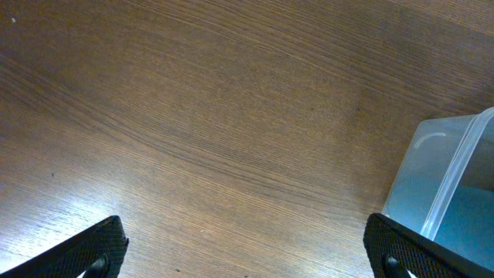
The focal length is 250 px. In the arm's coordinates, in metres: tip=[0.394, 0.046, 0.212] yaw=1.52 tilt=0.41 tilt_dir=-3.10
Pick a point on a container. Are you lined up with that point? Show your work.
Container: pixel (440, 201)
Where the gripper would land: (253, 158)
Offset right in the image ≈ 0.153 m
Offset up in the image ≈ -0.019 m
Image right, in the arm's axes = (cos(yaw), sin(yaw)) = (cos(1.52), sin(1.52)) = (0.051, 0.999)
Image up, in the arm's axes = (-sin(yaw), cos(yaw)) = (-0.999, 0.051)
Move = offset right × image right + offset up × image up = 0.153 × (0.051, 0.999) + (-0.019) × (-0.999, 0.051) = (0.027, 0.152) m
Target = tip + move = (0.394, 0.046) + (0.027, 0.152) = (0.421, 0.198) m
Length of the move = √(0.027² + 0.152²) = 0.154 m
Lined up (within 0.02 m)? 0.154 ≥ 0.02, so no
